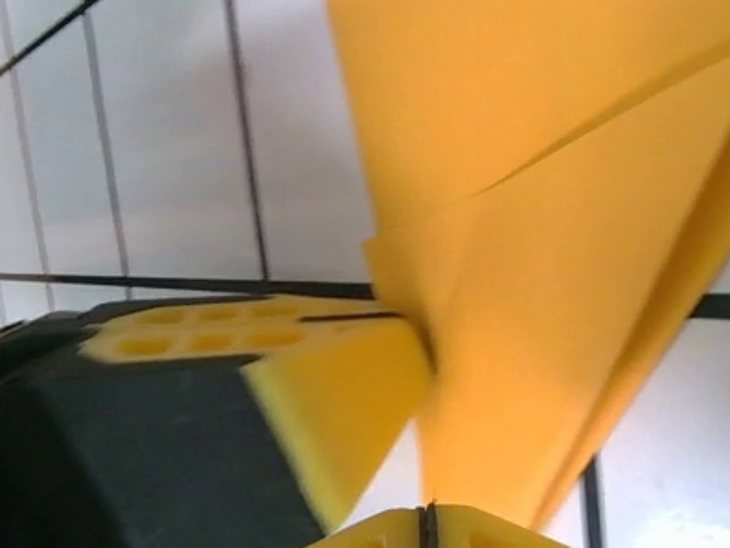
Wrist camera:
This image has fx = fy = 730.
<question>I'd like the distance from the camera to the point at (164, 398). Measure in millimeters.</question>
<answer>122 mm</answer>
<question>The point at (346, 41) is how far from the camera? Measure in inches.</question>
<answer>6.2 in</answer>
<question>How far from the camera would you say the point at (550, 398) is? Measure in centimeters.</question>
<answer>12.8 cm</answer>
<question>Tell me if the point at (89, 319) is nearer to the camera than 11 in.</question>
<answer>Yep</answer>
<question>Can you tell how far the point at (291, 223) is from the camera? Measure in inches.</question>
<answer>7.3 in</answer>
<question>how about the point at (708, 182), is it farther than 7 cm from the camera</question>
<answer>Yep</answer>
